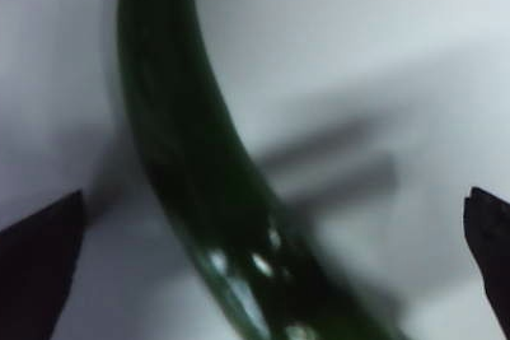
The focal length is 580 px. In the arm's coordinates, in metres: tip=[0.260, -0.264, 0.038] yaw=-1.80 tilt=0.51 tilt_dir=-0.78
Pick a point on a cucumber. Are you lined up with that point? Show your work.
Cucumber: pixel (197, 145)
Spot straight below the gripper: (275, 210)
Error right in the picture ~ -0.019 m
Error up in the picture ~ 0.015 m
Picture right, in the arm's axes = (cos(yaw), sin(yaw)) = (cos(-1.80), sin(-1.80)) = (-0.227, -0.974)
Picture up, in the arm's axes = (-sin(yaw), cos(yaw)) = (0.974, -0.227)
Move = error right * picture right + error up * picture up = -0.019 * (-0.227, -0.974) + 0.015 * (0.974, -0.227) = (0.019, 0.015) m
Target = tip + move = (0.260, -0.264) + (0.019, 0.015) = (0.279, -0.249) m
Distance to move = sqrt(0.019**2 + 0.015**2) = 0.024 m
Lined up (within 0.02 m)? 0.024 >= 0.02, so no
